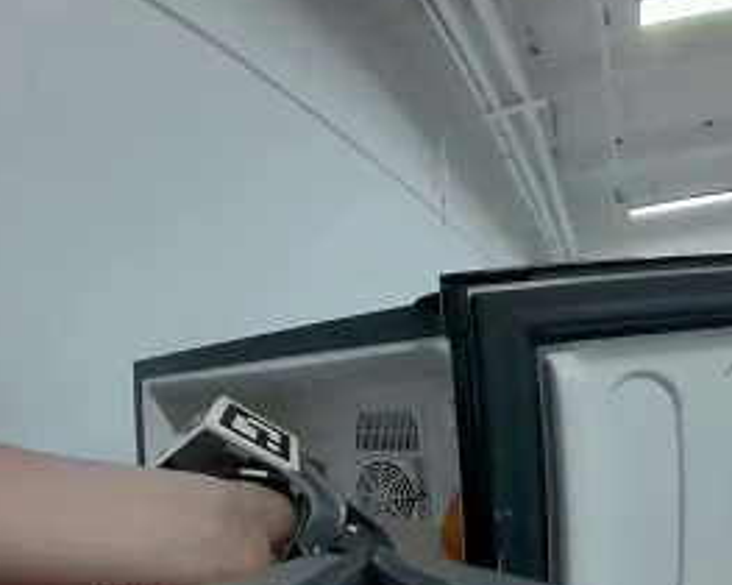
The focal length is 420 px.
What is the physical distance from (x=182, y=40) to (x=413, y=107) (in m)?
1.431

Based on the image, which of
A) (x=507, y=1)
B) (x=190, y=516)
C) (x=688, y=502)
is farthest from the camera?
(x=507, y=1)

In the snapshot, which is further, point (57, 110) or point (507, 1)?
point (507, 1)

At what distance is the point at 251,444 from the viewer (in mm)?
235

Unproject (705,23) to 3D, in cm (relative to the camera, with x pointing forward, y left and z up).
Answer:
(217.8, -229.1, 191.6)

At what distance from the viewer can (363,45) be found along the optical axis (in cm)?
173.9

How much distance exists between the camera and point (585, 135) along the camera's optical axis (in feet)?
11.505

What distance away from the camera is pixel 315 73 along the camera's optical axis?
1.397 meters

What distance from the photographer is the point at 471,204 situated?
2.753 meters

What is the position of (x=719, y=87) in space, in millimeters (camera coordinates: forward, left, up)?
(2708, -2881, 1771)

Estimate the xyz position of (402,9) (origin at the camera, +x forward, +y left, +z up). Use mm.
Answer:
(2135, -190, 1575)

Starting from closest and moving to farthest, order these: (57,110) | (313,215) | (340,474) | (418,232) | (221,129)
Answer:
(340,474) < (57,110) < (221,129) < (313,215) < (418,232)

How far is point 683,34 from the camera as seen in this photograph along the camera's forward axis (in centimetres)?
231.7

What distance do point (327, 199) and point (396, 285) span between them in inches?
19.37

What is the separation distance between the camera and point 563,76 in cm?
287.6

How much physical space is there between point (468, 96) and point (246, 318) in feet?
7.860

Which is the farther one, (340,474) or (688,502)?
(340,474)

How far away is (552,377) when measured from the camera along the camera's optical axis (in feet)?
0.526

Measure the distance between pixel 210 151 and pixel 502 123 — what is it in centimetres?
189.0

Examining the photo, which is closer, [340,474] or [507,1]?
[340,474]

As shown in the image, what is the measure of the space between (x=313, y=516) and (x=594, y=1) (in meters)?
2.482

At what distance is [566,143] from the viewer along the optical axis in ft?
12.012

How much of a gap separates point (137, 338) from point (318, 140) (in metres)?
0.903
